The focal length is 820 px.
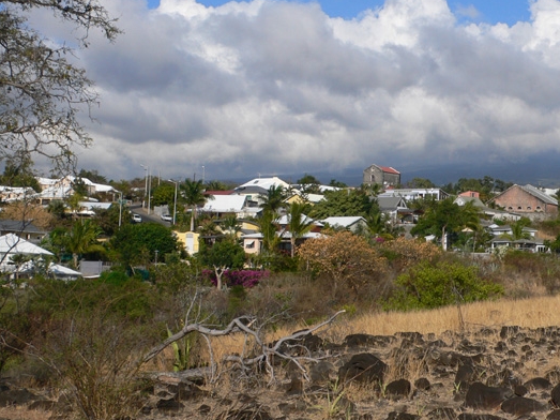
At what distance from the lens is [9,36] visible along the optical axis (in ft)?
30.6

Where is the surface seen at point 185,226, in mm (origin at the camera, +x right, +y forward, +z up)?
(-7230, 64794, -1279)

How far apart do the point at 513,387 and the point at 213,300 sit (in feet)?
32.3

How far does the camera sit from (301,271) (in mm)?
39907

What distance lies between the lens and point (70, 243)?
49.5 m

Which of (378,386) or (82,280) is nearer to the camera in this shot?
(378,386)

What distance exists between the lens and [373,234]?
2151 inches

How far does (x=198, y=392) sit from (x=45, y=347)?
5.52ft

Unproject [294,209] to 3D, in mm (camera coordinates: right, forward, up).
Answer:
(1019, 54208, 36)

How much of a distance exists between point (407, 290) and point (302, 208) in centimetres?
3307

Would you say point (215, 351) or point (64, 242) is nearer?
point (215, 351)

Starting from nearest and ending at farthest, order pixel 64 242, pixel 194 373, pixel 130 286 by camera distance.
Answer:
pixel 194 373 → pixel 130 286 → pixel 64 242

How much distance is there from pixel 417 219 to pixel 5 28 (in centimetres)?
7042

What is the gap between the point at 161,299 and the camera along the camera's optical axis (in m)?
19.6

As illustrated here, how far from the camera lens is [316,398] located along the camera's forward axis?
7900mm

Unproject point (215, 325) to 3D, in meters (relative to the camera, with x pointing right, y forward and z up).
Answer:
(-0.83, 10.95, -1.51)

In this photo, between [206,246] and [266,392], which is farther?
[206,246]

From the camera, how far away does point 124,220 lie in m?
63.5

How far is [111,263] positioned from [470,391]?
148 ft

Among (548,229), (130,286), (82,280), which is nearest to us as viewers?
(82,280)

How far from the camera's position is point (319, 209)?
73333 mm

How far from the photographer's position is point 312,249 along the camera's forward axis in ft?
123

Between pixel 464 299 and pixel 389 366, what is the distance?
46.7 ft
